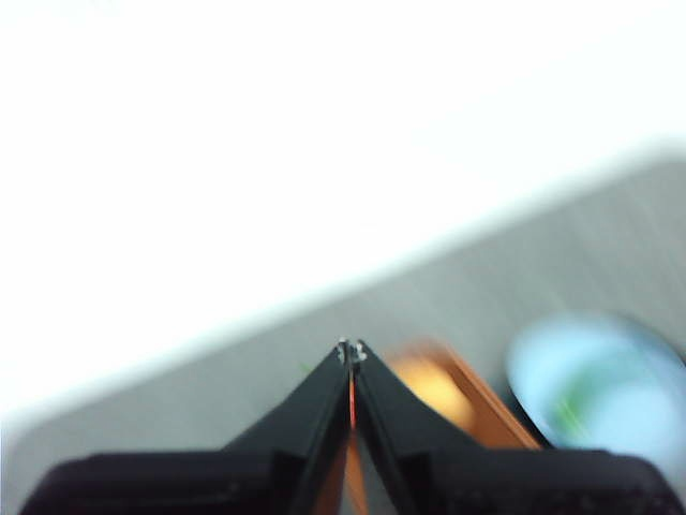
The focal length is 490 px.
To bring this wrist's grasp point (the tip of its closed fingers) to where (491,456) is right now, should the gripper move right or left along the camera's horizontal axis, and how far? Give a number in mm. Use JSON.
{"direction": "right", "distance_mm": 16}

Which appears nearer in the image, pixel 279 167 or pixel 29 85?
pixel 29 85

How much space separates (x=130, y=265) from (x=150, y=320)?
0.326ft

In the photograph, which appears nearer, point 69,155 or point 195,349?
point 69,155

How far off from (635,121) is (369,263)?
0.636 m

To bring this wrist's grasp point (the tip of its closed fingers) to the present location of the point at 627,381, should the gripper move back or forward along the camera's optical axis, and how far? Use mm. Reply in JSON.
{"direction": "forward", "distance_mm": 468}

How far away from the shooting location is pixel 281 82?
2.315 feet

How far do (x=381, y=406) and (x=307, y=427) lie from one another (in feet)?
0.050

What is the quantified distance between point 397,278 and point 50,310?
539mm

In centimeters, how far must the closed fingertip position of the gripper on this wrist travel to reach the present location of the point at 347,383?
2.1

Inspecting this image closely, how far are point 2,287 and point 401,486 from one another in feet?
2.541

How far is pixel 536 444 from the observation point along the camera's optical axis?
500 millimetres

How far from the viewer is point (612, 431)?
0.553 metres

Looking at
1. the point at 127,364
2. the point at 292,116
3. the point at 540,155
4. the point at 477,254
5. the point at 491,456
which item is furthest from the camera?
the point at 540,155

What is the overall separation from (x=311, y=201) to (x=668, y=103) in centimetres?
80.0

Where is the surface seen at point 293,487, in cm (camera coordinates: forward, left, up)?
(6.5, 0.8, -3.1)

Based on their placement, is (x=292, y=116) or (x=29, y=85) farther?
(x=292, y=116)

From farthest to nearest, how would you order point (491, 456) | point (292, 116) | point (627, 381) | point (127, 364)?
point (127, 364) → point (292, 116) → point (627, 381) → point (491, 456)

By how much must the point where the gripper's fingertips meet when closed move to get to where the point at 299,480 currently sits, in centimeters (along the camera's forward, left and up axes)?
(-6.3, 0.7, -0.5)

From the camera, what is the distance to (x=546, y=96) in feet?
2.921

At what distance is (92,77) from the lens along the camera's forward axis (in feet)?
2.057

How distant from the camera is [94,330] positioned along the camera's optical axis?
0.745 m

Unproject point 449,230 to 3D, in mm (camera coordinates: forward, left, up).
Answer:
(946, -192, 55)

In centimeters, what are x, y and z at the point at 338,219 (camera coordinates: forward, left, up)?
(84.3, 2.2, 6.7)

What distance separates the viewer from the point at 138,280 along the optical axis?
2.442 feet

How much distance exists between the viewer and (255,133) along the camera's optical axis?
2.374 ft

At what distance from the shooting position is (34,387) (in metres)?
0.738
